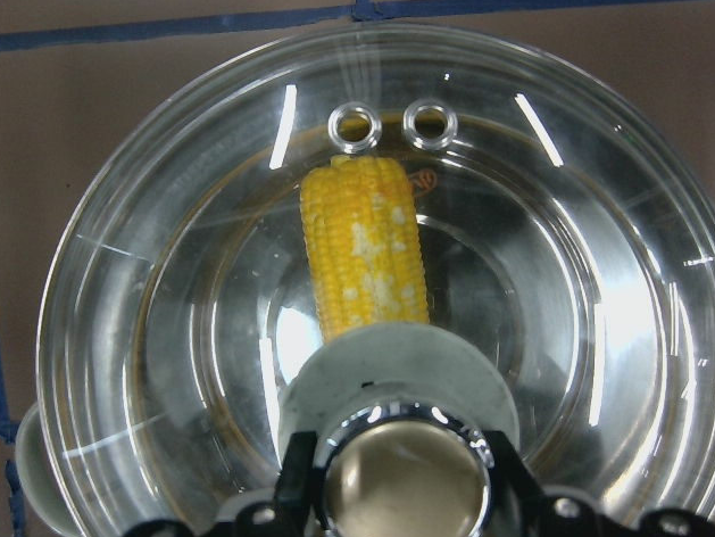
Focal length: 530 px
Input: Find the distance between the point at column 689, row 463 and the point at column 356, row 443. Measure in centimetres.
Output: 14.3
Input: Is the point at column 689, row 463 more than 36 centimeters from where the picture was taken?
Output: no
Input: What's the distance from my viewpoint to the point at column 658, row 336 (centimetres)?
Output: 20.8
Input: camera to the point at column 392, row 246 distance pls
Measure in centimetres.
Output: 22.3
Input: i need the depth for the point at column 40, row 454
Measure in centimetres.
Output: 21.3
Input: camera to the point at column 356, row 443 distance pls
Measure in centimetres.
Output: 12.8
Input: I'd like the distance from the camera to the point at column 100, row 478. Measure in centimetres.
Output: 19.6
